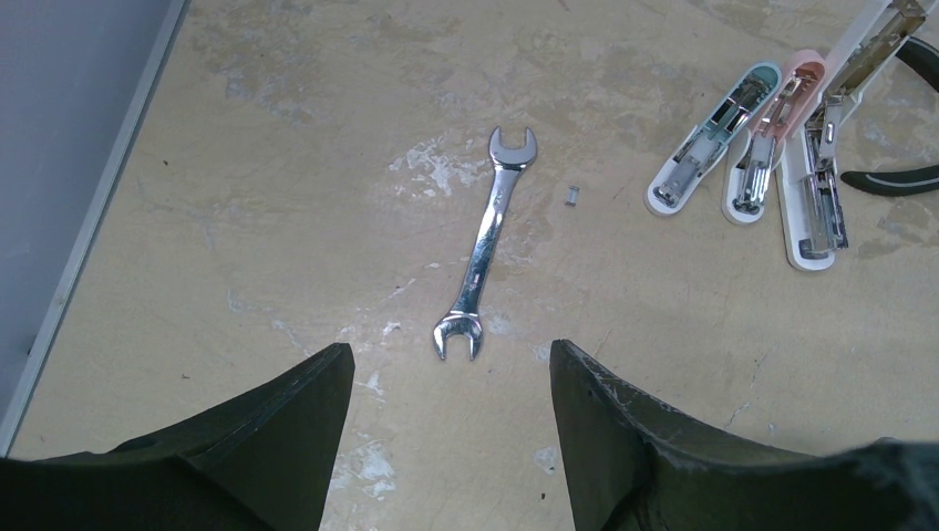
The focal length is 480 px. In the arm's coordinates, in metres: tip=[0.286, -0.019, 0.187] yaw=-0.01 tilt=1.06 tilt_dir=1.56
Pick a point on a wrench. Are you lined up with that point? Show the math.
Wrench: at (457, 323)
Where the gripper would land if it went straight down: (460, 366)
Error right in the image ≈ -0.002 m
Error up in the image ≈ 0.028 m
Image right, in the arm's axes = (cos(yaw), sin(yaw)) = (cos(-0.01), sin(-0.01)) = (1.000, -0.010)
Image up, in the arm's axes = (-sin(yaw), cos(yaw)) = (0.010, 1.000)
Move = error right × image right + error up × image up = -0.002 × (1.000, -0.010) + 0.028 × (0.010, 1.000) = (-0.002, 0.028) m
New position = tip + move = (0.286, -0.019) + (-0.002, 0.028) = (0.284, 0.009) m
Length of the move = √((-0.002)² + 0.028²) = 0.028 m
Lined up (within 0.02 m)? 0.028 ≥ 0.02, so no
